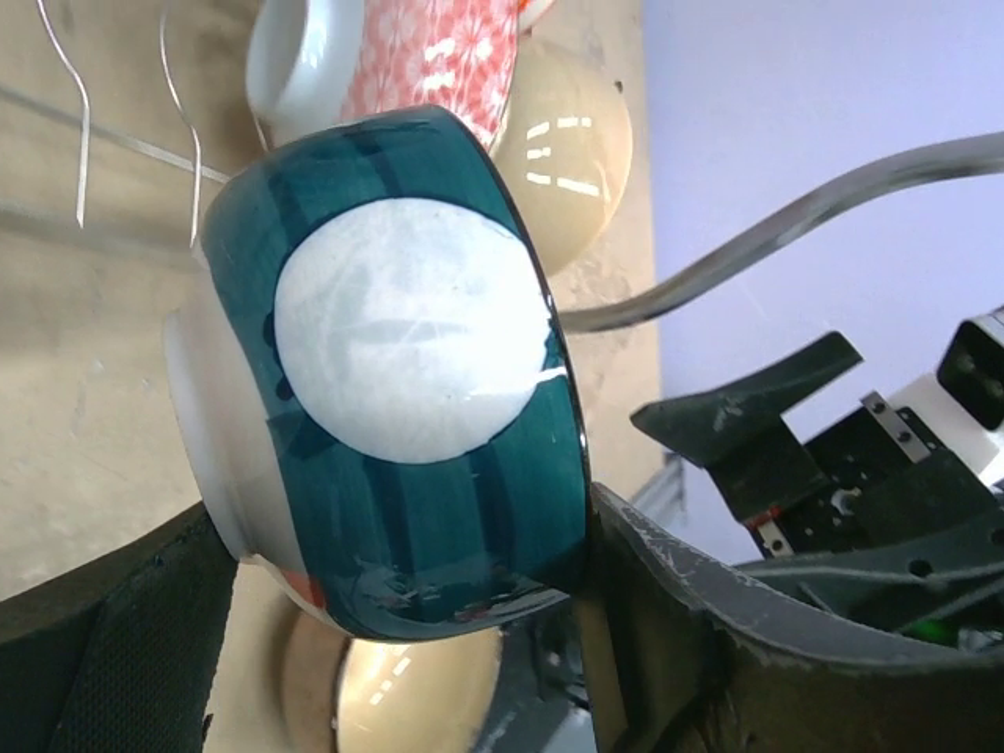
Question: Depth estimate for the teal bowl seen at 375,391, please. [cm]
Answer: 10.0

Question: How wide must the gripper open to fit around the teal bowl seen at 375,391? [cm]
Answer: 6.4

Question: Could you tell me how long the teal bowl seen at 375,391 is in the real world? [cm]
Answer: 8.9

